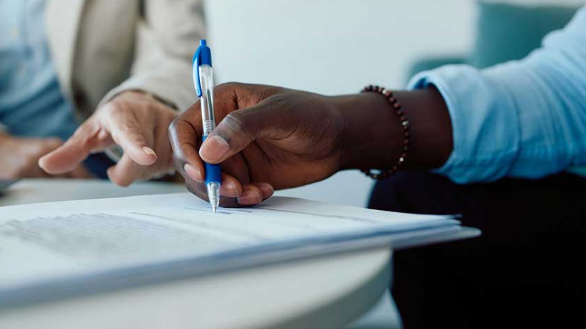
So how far away from us is the teal cushion in this picture? In centimetres, please.
=> 125.9
How far is the blue pen at pixel <208, 114> from the teal cushion at pixel <513, 30>? In centimetres, please.
=> 75.2
Tell me the distance from the viewpoint to the blue pen. In centimetres, please.
=> 62.7
checking depth order, the white document at pixel <118, 244> or the beaded bracelet at pixel <404, 133> nearer the camera?
=> white document
What distance is the surface at <493, 9> from the camera at? In centimetres, please.
=> 128.8
How far apart are the beaded bracelet at pixel <404, 133> and the surface at <493, 9> in real space, point to point? In centimetres, please.
=> 62.7
